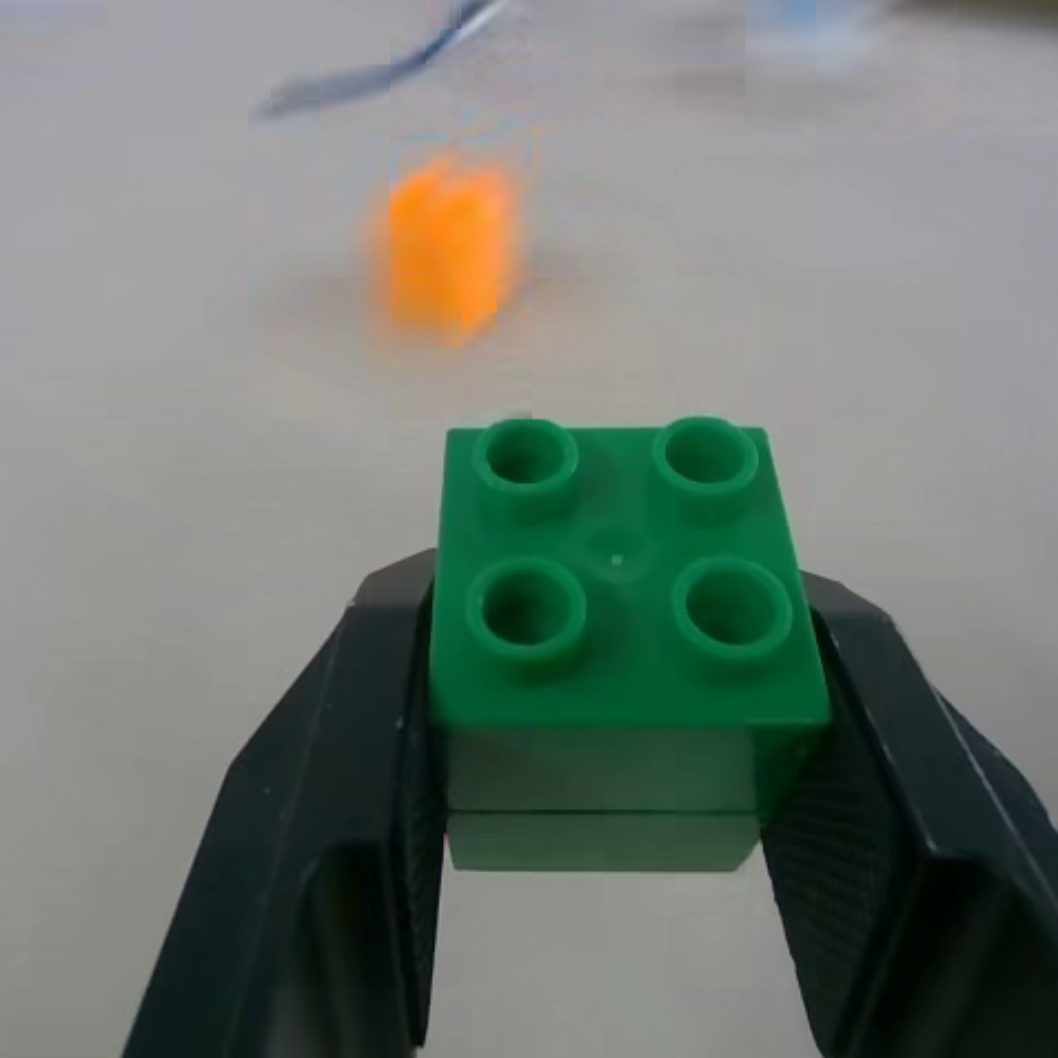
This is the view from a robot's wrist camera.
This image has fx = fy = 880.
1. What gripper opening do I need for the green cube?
~3.1 centimetres
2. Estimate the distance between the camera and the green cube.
~7.1 centimetres
